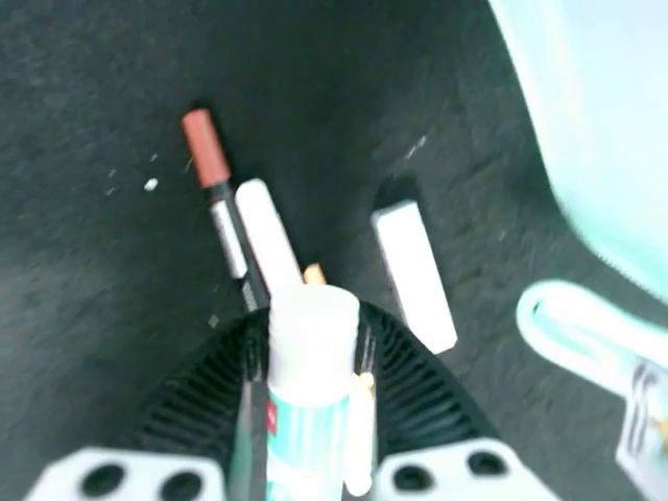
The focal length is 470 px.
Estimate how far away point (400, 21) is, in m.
0.191
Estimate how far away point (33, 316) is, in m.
0.187
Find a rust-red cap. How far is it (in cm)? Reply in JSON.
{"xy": [207, 149], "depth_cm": 18.3}
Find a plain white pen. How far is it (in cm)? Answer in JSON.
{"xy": [267, 236], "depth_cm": 19.0}
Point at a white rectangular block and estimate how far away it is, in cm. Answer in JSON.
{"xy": [414, 272], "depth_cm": 20.1}
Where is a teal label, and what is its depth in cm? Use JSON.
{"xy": [303, 419], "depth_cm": 12.0}
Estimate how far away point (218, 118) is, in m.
0.188
